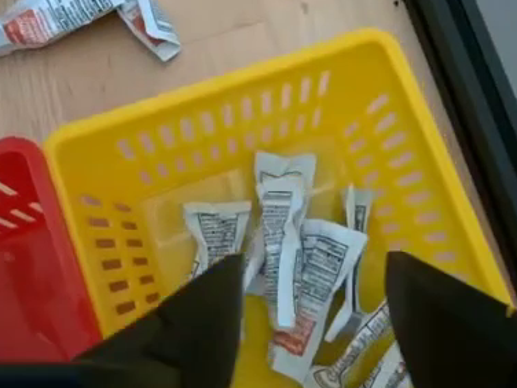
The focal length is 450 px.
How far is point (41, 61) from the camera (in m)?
0.189
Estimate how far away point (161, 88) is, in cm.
19.0
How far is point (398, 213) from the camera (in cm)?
16.1
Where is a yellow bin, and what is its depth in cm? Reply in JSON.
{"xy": [327, 102], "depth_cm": 16.0}
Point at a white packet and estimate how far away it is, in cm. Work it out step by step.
Position in the image: (333, 244)
Endpoints: (284, 373), (338, 224)
Size in pixels = √((338 - 284)² + (373 - 224)²) = 158 px
Real size ≈ 5.8 cm
Distance = focal length · real size / size in pixels = 450 · 5.8 / 158 = 16.5 cm
